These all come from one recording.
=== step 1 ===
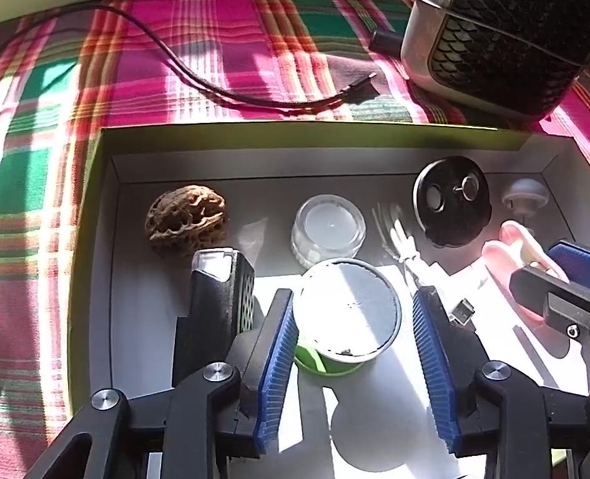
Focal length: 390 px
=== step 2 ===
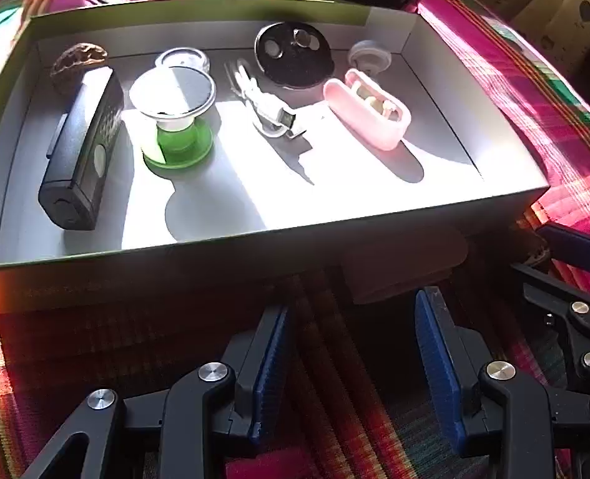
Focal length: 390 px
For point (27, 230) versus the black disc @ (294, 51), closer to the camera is point (27, 230).
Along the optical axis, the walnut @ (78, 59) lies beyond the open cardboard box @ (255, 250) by 28 mm.
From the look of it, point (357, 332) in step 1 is 111 mm from the camera.
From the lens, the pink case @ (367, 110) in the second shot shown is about 176 mm away.
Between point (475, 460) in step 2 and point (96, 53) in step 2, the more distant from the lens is point (96, 53) in step 2.
